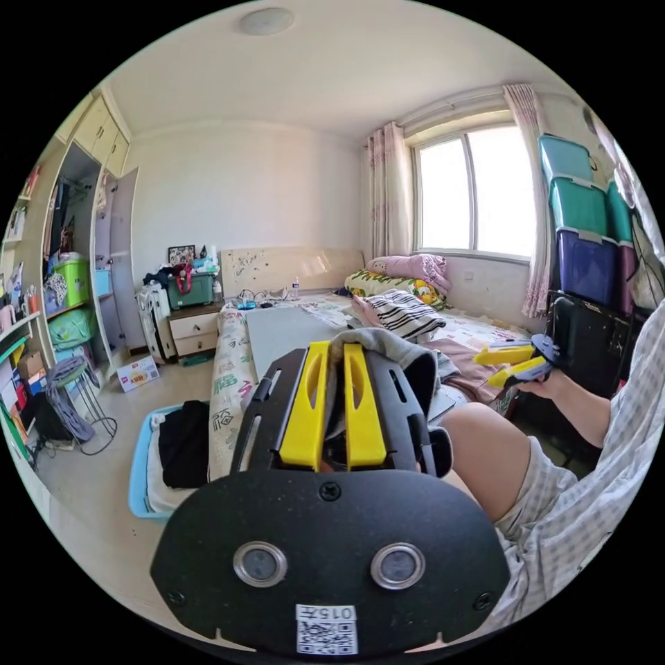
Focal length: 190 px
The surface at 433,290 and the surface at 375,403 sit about 2.03 meters from each other.
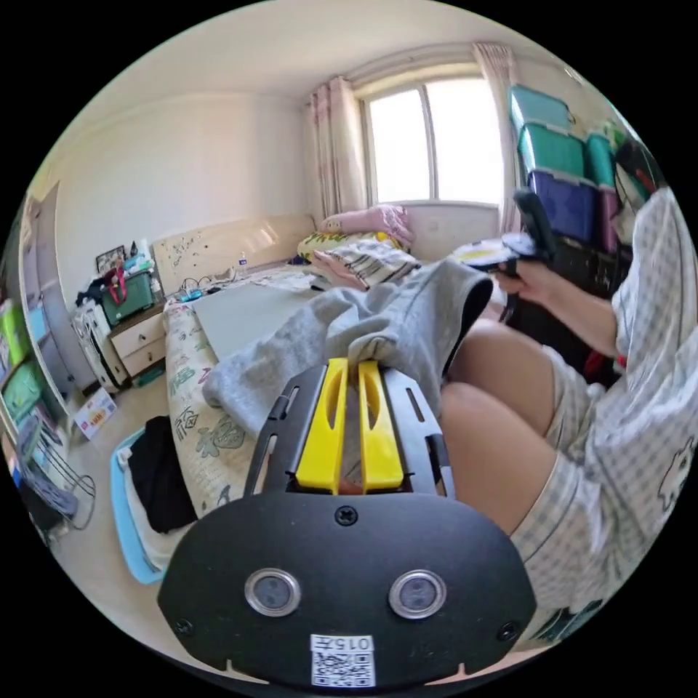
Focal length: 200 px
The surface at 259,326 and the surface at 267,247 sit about 2.20 meters from each other.
